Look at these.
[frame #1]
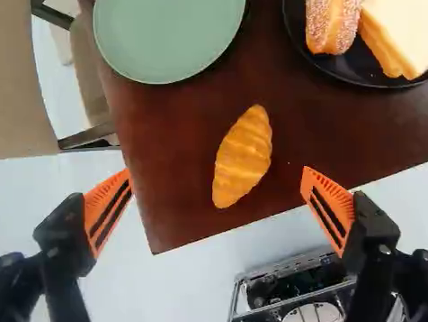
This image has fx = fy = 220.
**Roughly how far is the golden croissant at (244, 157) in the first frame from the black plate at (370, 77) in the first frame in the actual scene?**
20.0 cm

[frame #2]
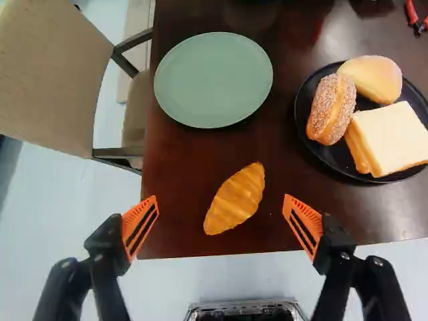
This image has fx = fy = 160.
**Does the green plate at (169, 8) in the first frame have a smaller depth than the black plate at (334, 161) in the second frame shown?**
No

